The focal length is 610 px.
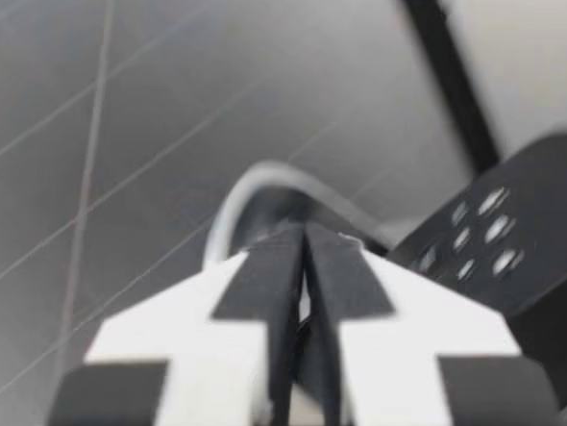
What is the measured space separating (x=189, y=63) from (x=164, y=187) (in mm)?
67

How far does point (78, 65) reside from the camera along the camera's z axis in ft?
0.990

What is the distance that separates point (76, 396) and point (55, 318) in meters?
0.290

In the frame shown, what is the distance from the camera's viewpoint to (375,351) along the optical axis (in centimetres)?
6.2

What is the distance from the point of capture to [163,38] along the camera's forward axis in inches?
12.38

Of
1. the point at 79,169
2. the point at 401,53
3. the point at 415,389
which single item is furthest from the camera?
the point at 401,53

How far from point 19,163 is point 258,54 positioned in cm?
13.5

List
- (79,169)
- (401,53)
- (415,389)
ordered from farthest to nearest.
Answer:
(401,53)
(79,169)
(415,389)

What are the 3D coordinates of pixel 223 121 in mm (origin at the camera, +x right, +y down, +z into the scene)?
(-33, -50, 337)

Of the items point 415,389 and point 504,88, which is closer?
point 415,389

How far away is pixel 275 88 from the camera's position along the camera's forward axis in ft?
1.132

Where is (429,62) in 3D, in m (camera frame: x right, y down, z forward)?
(0.092, -0.095, 0.383)

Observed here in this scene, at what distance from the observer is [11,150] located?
11.80 inches

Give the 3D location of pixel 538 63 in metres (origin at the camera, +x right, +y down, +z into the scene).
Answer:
(0.173, -0.101, 0.409)

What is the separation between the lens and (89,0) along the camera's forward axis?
0.976 ft

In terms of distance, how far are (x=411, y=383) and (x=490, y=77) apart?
377mm

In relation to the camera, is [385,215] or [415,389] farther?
[385,215]

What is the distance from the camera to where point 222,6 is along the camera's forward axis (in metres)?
0.323

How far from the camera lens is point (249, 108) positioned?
341mm

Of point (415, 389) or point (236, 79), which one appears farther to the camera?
point (236, 79)

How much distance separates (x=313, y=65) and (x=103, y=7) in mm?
118

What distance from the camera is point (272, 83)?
0.344 meters

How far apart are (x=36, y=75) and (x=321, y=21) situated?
15.4 cm
